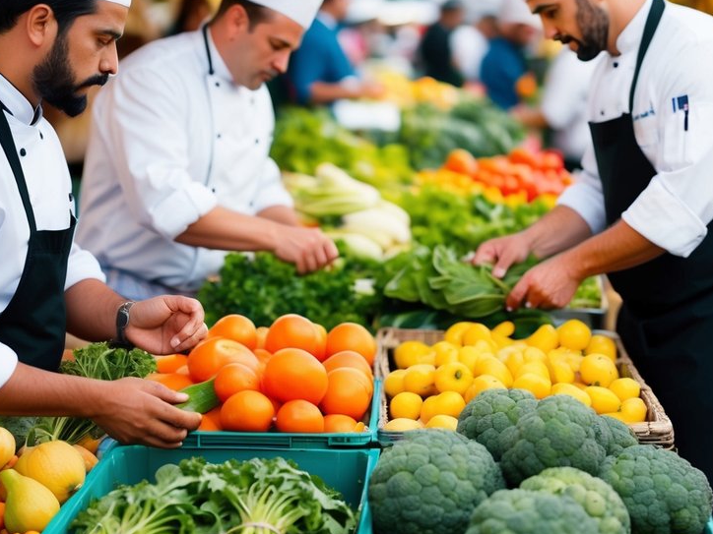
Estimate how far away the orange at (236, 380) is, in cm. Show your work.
Opposite edges: (214, 390), (259, 373)
True size ≈ 13.1 cm
Size in the image = √((259 - 214)² + (390 - 373)²) = 48 px
Focal length ≈ 1070 px
Distance from the camera = focal length · true size / size in the image = 1070 · 13.1 / 48 = 292.0 cm
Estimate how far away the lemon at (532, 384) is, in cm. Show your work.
Opposite edges: (515, 378), (550, 393)
True size ≈ 11.1 cm
Size in the image = √((550 - 515)² + (393 - 378)²) = 38 px
Distance from the camera = focal length · true size / size in the image = 1070 · 11.1 / 38 = 312.6 cm
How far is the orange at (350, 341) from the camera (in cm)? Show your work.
Opposite edges: (325, 346), (376, 346)
True size ≈ 16.1 cm
Size in the image = 376 - 325 = 51 px
Distance from the camera = focal length · true size / size in the image = 1070 · 16.1 / 51 = 337.8 cm
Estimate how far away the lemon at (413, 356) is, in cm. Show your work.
Opposite edges: (393, 353), (429, 353)
True size ≈ 11.7 cm
Size in the image = 429 - 393 = 36 px
Distance from the camera = focal length · true size / size in the image = 1070 · 11.7 / 36 = 347.8 cm
